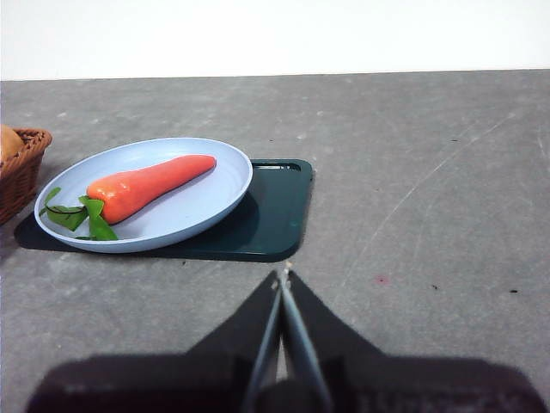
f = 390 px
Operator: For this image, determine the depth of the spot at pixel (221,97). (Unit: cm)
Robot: 68
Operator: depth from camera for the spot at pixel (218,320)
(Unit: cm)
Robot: 28
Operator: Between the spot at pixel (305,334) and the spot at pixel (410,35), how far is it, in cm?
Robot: 73
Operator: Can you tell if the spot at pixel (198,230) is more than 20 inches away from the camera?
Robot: no
